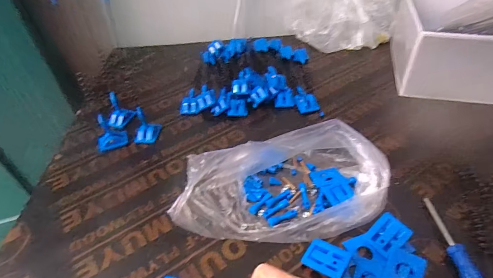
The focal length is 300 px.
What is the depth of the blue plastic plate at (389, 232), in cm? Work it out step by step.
Endpoints: (374, 222), (413, 252)
Actual size ≈ 5.5 cm
Apparent size = √((413 - 374)² + (252 - 222)²) = 49 px
Distance from the camera = focal length × actual size / apparent size = 300 × 5.5 / 49 = 33.7 cm
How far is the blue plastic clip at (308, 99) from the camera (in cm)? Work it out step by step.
Endpoints: (301, 87), (301, 113)
Actual size ≈ 4.9 cm
Apparent size = 113 - 87 = 26 px
Distance from the camera = focal length × actual size / apparent size = 300 × 4.9 / 26 = 56.5 cm
